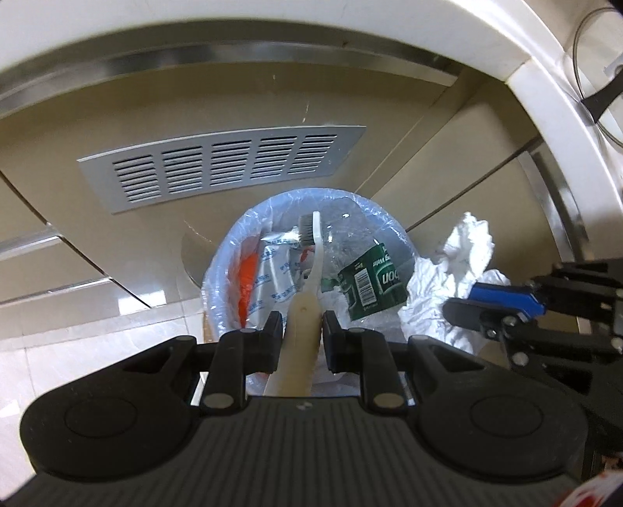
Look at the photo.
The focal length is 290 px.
1. How far is point (x=252, y=59) away from point (x=65, y=320) in m? A rough figure will do. Reply in plain English.
~0.76 metres
2. Answer this for the image: point (x=65, y=320) closer to the camera than point (x=374, y=376)?
No.
3. what is distance of point (x=326, y=55) to the camera
(in m) A rough figure will do. Reply in plain English.
Somewhere near 0.14 metres.
